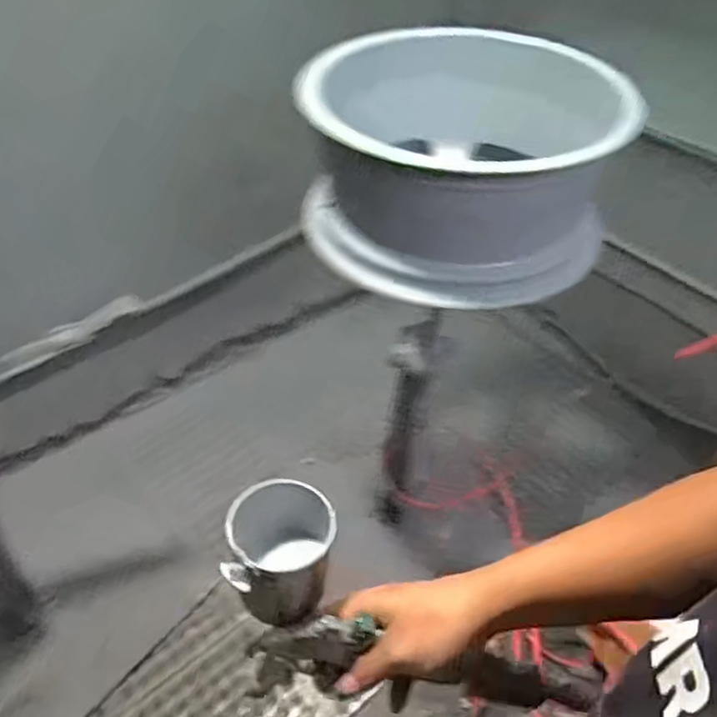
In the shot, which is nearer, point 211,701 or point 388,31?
point 388,31

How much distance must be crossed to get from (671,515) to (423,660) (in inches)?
8.00

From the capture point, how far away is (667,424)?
5.499ft

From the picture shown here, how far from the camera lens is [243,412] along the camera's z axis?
1.75m

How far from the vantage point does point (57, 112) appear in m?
1.30

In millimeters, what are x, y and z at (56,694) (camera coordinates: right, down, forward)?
(-594, 659, 1289)

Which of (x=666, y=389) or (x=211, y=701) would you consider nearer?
(x=211, y=701)

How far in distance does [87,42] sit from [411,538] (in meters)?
1.20

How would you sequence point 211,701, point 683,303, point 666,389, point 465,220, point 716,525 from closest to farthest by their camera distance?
point 716,525 → point 465,220 → point 211,701 → point 683,303 → point 666,389

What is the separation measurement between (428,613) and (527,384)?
1.20 metres

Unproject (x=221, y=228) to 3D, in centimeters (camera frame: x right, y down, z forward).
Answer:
(-33.5, -31.8, 160.0)

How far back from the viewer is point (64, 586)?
4.418 feet

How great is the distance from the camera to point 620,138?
2.430ft

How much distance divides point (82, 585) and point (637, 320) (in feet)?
4.43

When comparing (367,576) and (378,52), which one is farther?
(367,576)

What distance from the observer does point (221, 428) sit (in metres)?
1.77

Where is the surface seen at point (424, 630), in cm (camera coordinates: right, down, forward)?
(4.7, 19.2, 46.3)

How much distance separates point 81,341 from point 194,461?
31.27 inches

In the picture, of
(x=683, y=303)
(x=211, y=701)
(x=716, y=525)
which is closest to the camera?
(x=716, y=525)

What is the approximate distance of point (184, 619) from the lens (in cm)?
140.5

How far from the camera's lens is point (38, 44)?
1115 mm

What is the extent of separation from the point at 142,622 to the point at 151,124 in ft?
3.39

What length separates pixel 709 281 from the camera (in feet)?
4.38
